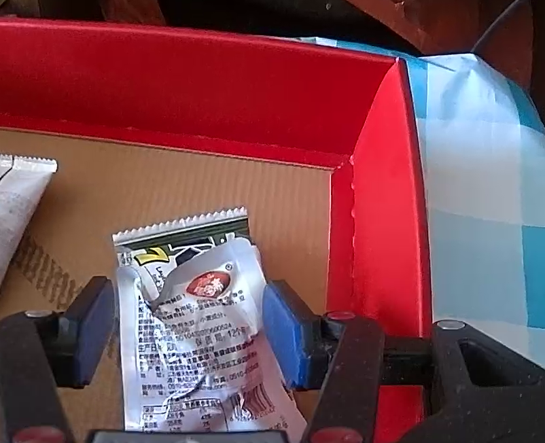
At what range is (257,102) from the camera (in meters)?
0.226

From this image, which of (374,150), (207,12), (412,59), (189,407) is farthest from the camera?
(207,12)

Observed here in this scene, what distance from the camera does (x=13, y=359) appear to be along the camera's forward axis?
7.3cm

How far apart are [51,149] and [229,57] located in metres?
0.106

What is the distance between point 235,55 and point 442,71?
133mm

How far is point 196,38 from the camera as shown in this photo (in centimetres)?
19.8

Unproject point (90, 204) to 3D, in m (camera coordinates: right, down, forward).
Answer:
(-0.085, -0.007, 0.226)

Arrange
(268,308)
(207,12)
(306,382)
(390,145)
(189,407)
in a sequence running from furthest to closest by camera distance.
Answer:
(207,12) > (390,145) > (189,407) > (268,308) > (306,382)

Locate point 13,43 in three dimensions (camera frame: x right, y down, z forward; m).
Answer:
(-0.117, -0.081, 0.200)

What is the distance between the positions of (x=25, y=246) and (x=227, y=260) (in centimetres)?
9.9

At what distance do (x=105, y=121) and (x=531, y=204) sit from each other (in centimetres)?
22.9

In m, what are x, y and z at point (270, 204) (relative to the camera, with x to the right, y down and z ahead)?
(-0.001, -0.008, 0.239)

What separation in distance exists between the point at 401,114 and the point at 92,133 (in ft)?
0.497

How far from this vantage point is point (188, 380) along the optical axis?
166 mm

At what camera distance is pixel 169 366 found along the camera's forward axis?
0.169 m

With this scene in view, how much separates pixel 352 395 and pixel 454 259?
178mm

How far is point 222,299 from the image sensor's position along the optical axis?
0.584 ft

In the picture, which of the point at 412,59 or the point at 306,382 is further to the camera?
the point at 412,59

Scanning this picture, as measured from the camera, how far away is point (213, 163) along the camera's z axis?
247 millimetres

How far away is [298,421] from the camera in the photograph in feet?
0.576

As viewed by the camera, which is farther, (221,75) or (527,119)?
(527,119)

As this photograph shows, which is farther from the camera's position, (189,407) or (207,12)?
(207,12)

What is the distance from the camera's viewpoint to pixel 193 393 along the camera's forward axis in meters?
0.165
